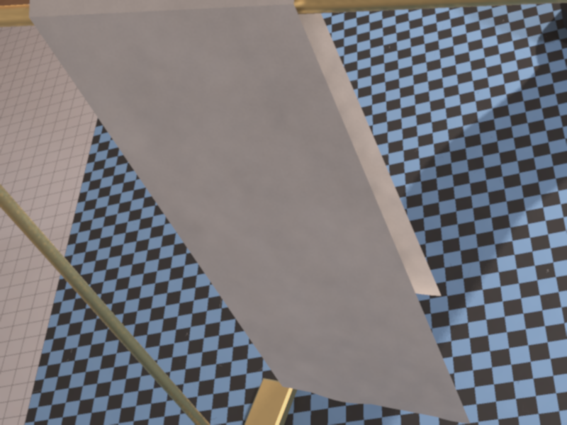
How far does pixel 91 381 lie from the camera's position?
0.87 metres

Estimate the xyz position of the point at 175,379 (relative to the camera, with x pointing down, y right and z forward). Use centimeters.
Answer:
(14.7, -9.5, 83.4)

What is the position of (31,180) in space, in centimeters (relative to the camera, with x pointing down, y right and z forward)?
(-7.9, -61.7, 231.7)

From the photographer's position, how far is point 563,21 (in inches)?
36.66

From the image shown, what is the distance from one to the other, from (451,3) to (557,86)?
651 mm

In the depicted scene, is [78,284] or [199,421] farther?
[199,421]

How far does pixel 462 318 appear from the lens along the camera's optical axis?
2.524 feet

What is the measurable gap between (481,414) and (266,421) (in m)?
0.17

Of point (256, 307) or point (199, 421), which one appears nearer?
point (256, 307)

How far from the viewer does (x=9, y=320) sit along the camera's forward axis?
6.662 ft

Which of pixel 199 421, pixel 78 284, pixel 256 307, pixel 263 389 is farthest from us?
pixel 263 389

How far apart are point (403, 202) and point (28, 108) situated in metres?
1.85

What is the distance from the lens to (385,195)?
39.0 cm

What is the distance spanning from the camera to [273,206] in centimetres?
39.7

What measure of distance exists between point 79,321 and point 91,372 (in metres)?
0.07

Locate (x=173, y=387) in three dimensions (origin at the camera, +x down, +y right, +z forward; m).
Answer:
(0.119, -0.075, 0.644)

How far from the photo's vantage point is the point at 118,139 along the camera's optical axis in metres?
0.40

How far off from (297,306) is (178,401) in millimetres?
227

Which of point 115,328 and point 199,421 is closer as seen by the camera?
point 115,328

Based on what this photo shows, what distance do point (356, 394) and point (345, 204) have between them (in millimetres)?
174

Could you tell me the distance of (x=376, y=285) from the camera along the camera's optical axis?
1.371 ft

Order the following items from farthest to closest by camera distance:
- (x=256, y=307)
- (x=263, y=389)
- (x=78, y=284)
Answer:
(x=263, y=389)
(x=78, y=284)
(x=256, y=307)

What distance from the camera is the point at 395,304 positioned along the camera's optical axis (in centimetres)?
42.5
